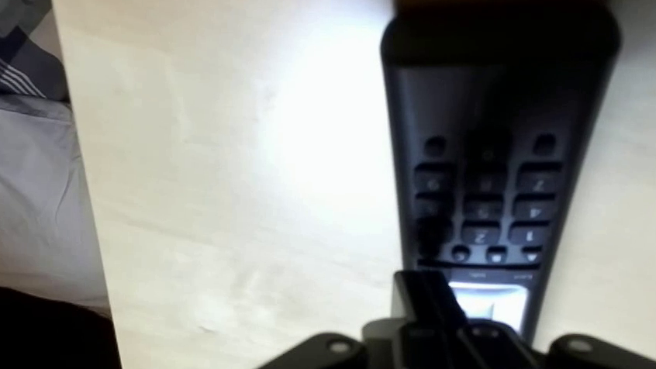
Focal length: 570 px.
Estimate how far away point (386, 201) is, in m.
0.192
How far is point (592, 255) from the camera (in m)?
0.194
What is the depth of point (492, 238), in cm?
15.9
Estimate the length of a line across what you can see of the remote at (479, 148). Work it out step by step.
Real size ≈ 4.9 cm
Endpoints: (390, 122), (576, 177)
Size in pixels = √((576 - 390)² + (177 - 122)²) = 194 px
